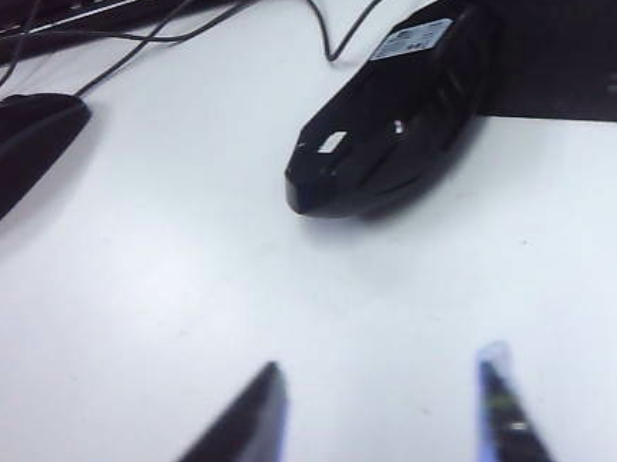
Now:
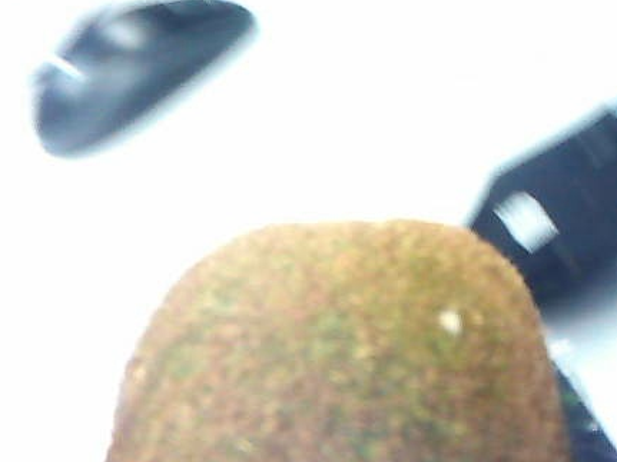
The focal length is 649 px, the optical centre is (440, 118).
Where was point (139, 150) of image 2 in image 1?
[1, 233]
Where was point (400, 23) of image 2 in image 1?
[212, 71]
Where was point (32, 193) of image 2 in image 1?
out of view
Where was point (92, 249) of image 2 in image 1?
out of view
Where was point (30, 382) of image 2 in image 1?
out of view
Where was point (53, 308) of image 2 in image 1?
out of view
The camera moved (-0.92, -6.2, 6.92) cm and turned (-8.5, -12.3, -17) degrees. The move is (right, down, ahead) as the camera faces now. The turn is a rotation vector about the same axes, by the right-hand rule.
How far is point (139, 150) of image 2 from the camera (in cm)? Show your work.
In image 1: (1, 233)
Lens distortion: small
Corrected for the turn = (1, 233) rotated by (8.5, 12.3, 17) degrees = (181, 30)
Disparity in y = 30 − 150 = -120 px
Pixels from centre = 30 − 118 = -88 px
Depth = (focal length × move down − pixels from centre × move ahead) ÷ disparity = (649 × (-6.2) − (-88) × 6.92) ÷ (-120) = (-4023.8 − (-608.96)) ÷ (-120) = -3414.84 ÷ (-120) = 28.5 cm
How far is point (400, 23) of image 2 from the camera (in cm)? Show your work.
In image 1: (212, 71)
Lens distortion: small
Corrected for the turn = (212, 71) rotated by (8.5, 12.3, 17) degrees = (391, -66)
Disparity in y = -66 − 23 = -89 px
Pixels from centre = -66 − 118 = -184 px
Depth = (focal length × move down − pixels from centre × move ahead) ÷ disparity = (649 × (-6.2) − (-184) × 6.92) ÷ (-89) = (-4023.8 − (-1273.28)) ÷ (-89) = -2750.52 ÷ (-89) = 30.9 cm
